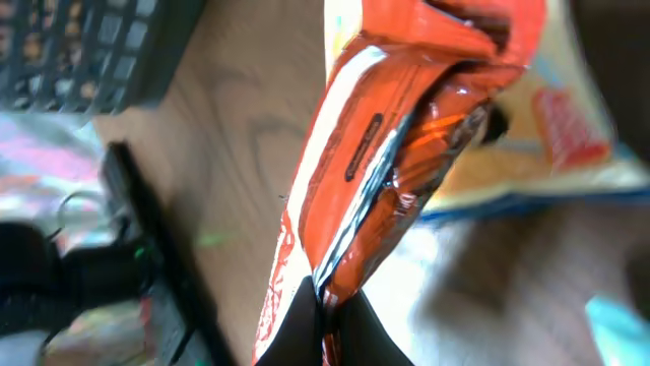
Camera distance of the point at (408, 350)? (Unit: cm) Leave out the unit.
17.9
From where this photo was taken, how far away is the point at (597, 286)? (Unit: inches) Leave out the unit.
5.0
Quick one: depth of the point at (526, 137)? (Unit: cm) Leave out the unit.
12.3
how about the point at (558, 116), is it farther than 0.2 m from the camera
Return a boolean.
False
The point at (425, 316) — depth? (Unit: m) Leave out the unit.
0.173
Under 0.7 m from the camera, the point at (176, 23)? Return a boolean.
True
